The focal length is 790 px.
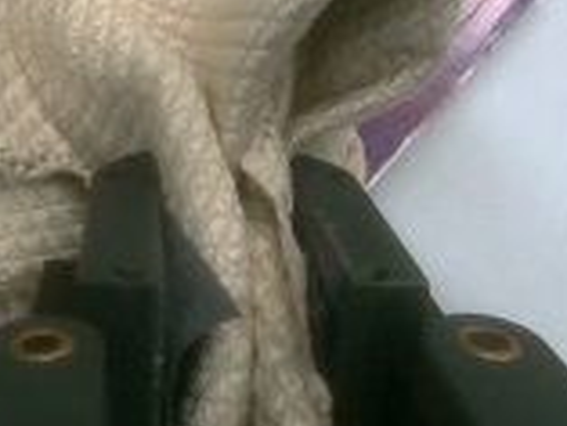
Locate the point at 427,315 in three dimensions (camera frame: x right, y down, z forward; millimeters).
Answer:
(13, 9, 77)

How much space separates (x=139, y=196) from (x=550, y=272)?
0.09 metres

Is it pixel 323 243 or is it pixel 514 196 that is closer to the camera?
pixel 323 243

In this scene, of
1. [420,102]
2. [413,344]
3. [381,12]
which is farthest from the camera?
[420,102]

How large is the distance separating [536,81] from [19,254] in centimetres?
11.8

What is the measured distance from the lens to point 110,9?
0.294 feet

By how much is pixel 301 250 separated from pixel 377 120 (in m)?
0.06

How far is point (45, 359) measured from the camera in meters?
0.06

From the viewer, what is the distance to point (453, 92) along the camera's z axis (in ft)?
0.52

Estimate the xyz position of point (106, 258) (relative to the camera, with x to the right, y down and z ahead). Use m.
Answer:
(-0.017, 0.004, 0.072)

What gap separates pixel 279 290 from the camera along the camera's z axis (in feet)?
0.28

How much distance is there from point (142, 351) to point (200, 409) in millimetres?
12

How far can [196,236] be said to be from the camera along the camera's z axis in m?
0.08

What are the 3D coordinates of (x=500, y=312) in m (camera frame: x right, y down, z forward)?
(0.035, 0.016, 0.141)

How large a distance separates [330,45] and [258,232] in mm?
26

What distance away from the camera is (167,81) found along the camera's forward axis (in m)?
0.09

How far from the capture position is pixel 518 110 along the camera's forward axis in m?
0.16

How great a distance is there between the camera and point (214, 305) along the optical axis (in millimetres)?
81

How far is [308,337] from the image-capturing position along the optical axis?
8.4cm

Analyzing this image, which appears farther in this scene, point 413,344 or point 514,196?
point 514,196

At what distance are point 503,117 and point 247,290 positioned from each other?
94mm

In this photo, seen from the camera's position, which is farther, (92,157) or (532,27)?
(532,27)

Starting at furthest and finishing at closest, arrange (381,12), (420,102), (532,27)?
(532,27) → (420,102) → (381,12)
